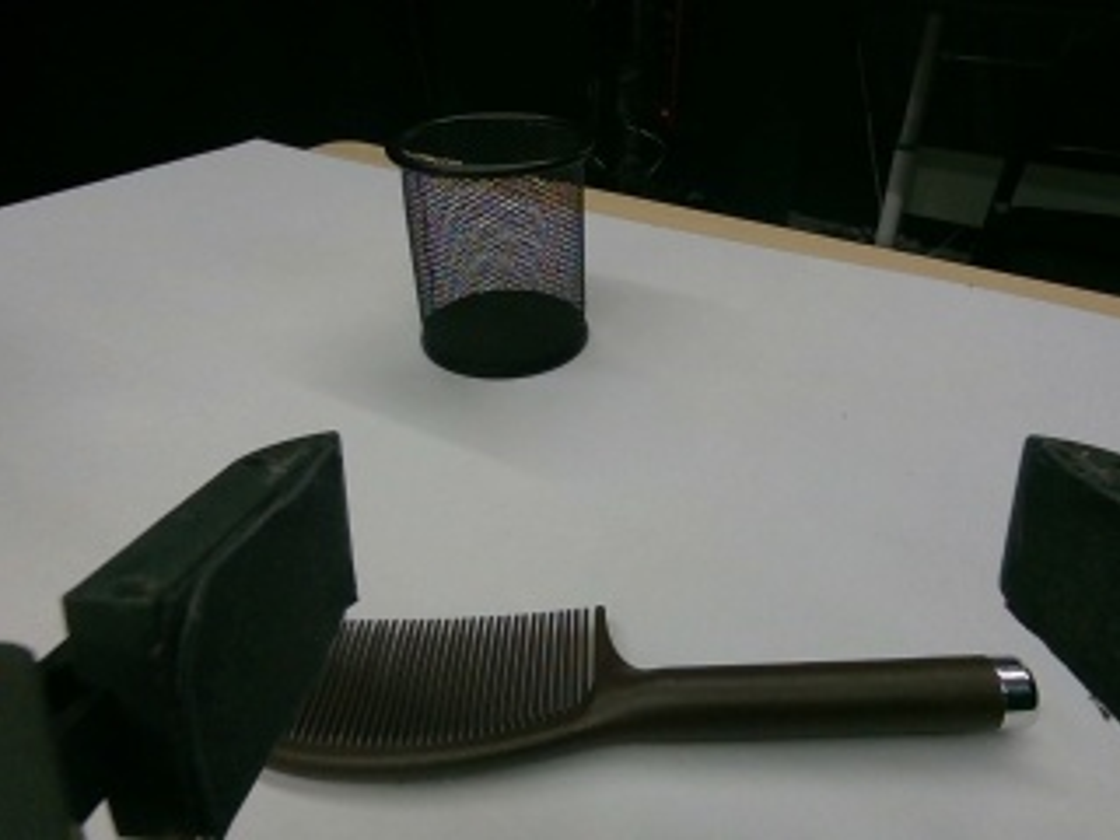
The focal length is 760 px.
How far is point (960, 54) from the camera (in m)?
1.548
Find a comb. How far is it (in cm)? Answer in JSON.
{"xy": [446, 694], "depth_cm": 20.8}
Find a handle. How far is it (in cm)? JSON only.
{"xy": [946, 694], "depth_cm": 19.3}
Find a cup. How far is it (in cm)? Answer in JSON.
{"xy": [491, 211], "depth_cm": 30.7}
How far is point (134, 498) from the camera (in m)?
0.281
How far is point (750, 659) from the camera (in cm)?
22.5
